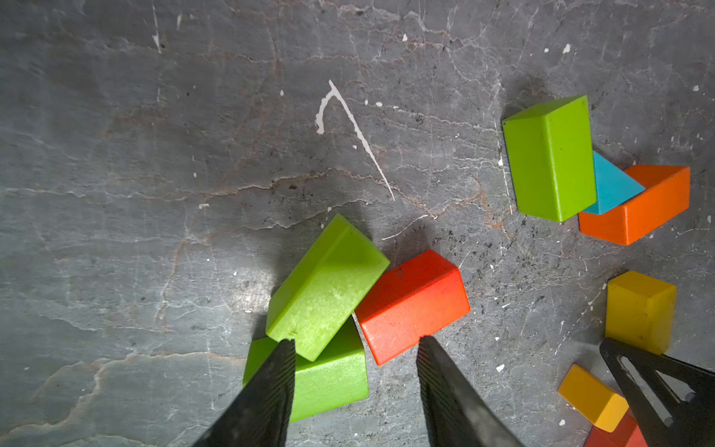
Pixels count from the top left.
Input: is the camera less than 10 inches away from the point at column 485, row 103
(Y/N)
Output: Y.
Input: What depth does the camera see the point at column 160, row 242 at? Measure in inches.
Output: 4.8 inches.
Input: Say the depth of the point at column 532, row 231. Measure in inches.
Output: Somewhere near 7.1 inches.
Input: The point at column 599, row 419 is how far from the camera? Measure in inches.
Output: Looks like 7.8 inches.
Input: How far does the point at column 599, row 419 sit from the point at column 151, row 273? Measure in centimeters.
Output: Roughly 32.7 centimeters in a straight line.
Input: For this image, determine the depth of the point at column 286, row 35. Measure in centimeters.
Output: Estimated at 11.9 centimeters.
